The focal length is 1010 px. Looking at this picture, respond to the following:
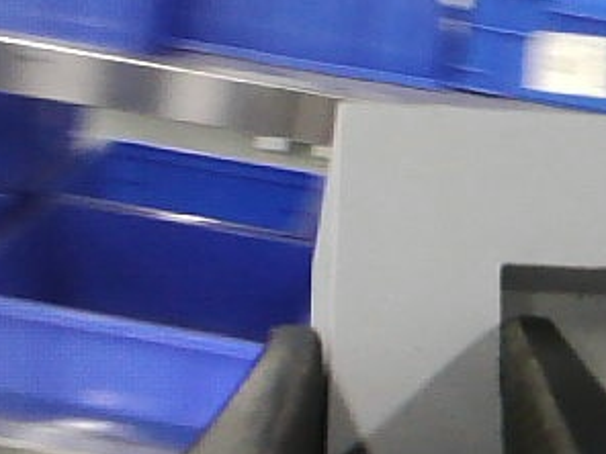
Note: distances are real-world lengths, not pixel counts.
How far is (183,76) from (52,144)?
0.69 metres

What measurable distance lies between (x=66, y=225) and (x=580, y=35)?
840mm

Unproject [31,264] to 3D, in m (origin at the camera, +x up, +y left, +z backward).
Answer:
(-0.052, 0.386, -1.525)

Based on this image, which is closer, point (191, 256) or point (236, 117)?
point (236, 117)

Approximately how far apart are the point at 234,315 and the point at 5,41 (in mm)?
651

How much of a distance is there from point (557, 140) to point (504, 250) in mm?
17

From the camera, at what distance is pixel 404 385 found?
0.12 meters

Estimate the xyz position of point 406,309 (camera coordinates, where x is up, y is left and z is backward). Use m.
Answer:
(-0.010, -0.013, -0.126)

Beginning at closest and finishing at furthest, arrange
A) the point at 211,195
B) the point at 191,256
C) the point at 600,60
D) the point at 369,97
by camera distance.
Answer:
the point at 369,97 → the point at 600,60 → the point at 191,256 → the point at 211,195

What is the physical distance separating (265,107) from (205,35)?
7.76 inches

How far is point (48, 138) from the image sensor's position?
167.2 centimetres

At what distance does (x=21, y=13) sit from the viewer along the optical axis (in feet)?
3.70

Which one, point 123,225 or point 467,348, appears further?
point 123,225

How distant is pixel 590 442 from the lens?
8.9 cm

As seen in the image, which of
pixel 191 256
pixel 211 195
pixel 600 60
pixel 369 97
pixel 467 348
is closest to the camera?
pixel 467 348

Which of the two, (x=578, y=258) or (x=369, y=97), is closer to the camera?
(x=578, y=258)

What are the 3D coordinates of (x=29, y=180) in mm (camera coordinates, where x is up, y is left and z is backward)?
(74, 421, -1636)

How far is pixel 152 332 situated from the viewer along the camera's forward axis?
125.4 cm

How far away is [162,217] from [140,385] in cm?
34.9

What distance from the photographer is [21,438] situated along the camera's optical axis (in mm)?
1304

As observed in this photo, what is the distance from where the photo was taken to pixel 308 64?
1.21 meters

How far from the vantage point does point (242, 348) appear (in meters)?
1.25

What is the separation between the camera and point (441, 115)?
131 mm
